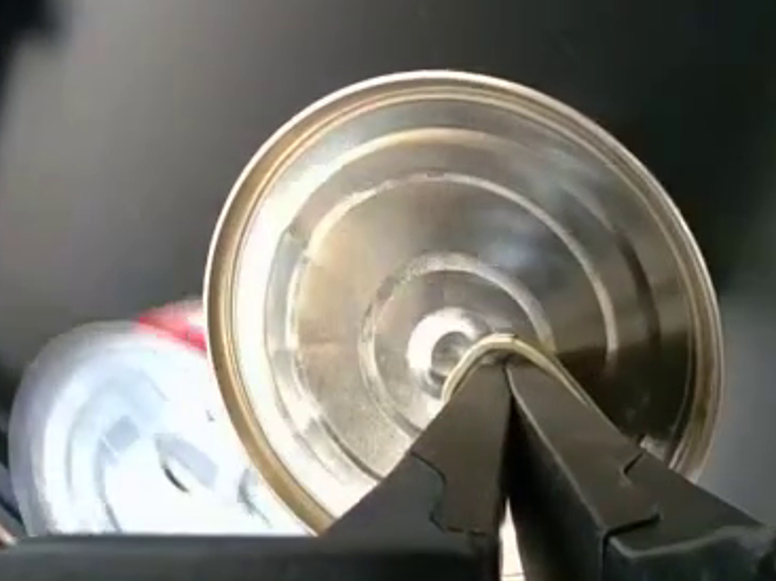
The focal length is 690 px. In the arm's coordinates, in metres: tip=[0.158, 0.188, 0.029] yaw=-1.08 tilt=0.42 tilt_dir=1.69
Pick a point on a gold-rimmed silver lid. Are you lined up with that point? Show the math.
Gold-rimmed silver lid: pixel (402, 256)
Going straight down, the gripper lands at: (568, 336)
Gap right in the picture ≈ -0.025 m
Gap up in the picture ≈ 0.020 m
Picture right, in the arm's axes = (cos(yaw), sin(yaw)) = (cos(-1.08), sin(-1.08)) = (0.471, -0.882)
Picture up, in the arm's axes = (-sin(yaw), cos(yaw)) = (0.882, 0.471)
Move = gap right × picture right + gap up × picture up = -0.025 × (0.471, -0.882) + 0.020 × (0.882, 0.471) = (0.006, 0.031) m
Goal = tip + move = (0.158, 0.188) + (0.006, 0.031) = (0.164, 0.219) m
Distance to move = √(0.006² + 0.031²) = 0.032 m
Lined up (within 0.02 m)? 0.032 ≥ 0.02, so no
